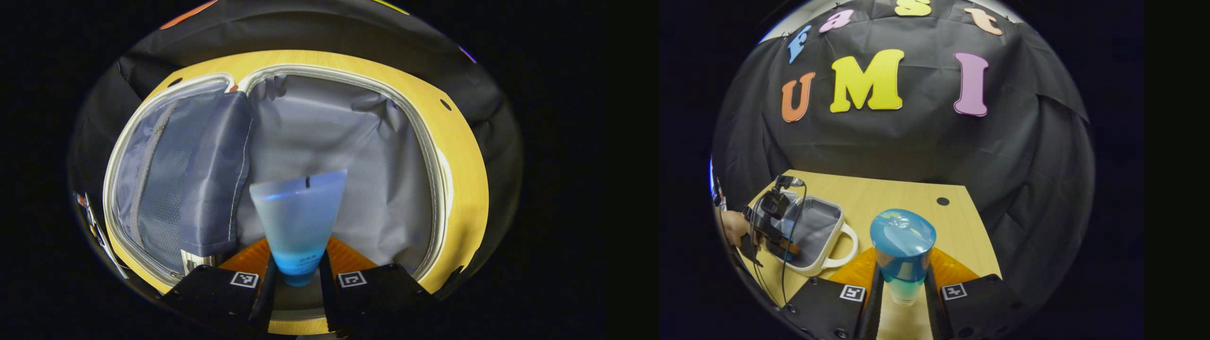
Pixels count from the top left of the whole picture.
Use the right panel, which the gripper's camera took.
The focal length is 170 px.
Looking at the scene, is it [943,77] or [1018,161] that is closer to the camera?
[943,77]

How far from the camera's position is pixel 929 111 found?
637 millimetres

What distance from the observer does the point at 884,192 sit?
0.69 metres

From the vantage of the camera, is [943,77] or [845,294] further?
[943,77]

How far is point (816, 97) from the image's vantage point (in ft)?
2.14

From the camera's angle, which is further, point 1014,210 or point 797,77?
point 1014,210

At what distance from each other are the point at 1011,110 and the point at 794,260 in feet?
3.44

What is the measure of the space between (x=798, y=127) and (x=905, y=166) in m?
0.62

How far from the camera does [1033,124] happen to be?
64.7 centimetres

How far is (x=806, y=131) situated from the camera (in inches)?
28.54

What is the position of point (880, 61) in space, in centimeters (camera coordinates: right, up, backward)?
(-10.3, 53.6, -56.0)

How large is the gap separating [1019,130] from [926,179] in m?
0.56

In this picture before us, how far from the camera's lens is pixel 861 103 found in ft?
2.11

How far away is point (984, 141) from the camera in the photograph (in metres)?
0.70

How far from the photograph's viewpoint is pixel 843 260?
1.071 ft

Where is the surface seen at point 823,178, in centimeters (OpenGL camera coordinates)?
(-42.2, -3.7, -76.4)

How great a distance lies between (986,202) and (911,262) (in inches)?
36.08
